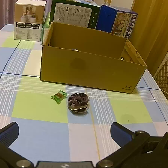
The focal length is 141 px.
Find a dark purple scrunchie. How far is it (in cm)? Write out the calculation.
Pixel: (78, 101)
Edge pixels: (78, 93), (78, 113)
Span in pixels = 113 - 93 = 20 px
True span ≈ 5.7 cm
Depth = focal length * true span / span in pixels = 141 * 5.7 / 20 = 40.2 cm
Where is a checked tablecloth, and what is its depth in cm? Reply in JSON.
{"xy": [38, 109], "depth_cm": 37.7}
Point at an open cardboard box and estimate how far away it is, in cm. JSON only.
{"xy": [91, 71], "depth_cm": 42.3}
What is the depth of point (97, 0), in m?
1.227
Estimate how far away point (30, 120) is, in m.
0.344
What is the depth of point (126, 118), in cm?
40.5
